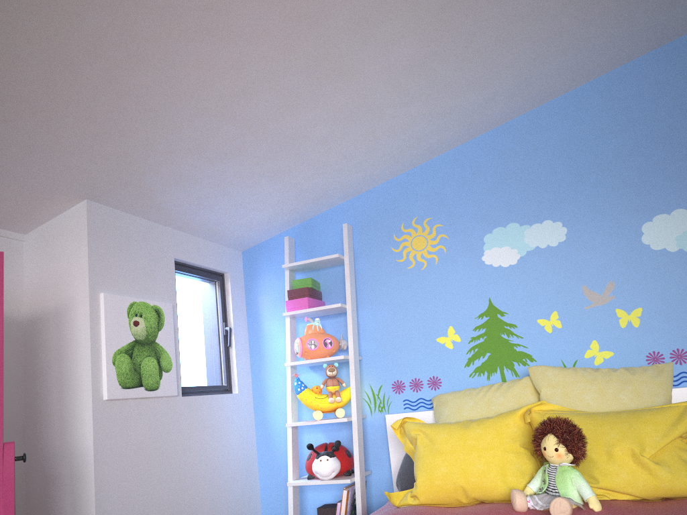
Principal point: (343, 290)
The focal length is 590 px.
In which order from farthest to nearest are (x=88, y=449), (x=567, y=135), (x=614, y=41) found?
(x=567, y=135) > (x=614, y=41) > (x=88, y=449)

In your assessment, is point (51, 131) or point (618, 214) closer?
point (51, 131)

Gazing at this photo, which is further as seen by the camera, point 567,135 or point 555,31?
point 567,135

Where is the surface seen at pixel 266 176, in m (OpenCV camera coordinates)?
(-0.36, -0.54, 2.81)

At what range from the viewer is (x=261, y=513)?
333 centimetres

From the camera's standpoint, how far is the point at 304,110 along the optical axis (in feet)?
7.84

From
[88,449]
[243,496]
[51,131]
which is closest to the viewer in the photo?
[51,131]

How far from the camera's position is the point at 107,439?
2387mm

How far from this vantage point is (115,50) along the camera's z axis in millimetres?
1775

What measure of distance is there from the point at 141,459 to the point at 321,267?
1.39 m

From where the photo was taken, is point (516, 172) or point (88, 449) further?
point (516, 172)

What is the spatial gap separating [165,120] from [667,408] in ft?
6.86

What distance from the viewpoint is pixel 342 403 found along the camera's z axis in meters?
3.01

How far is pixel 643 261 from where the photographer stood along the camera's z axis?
9.02 ft

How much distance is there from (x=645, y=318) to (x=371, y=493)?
1597 millimetres

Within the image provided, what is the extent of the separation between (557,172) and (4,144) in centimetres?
240

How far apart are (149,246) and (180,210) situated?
0.73ft

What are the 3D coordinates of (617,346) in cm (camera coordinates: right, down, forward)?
(127, 26, 275)

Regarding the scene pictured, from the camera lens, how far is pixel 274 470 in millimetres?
3336

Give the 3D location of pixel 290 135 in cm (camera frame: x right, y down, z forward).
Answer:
(-23, -66, 253)

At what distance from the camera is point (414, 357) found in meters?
3.11

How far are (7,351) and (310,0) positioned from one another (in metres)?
1.83

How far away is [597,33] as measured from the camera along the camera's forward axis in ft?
8.34
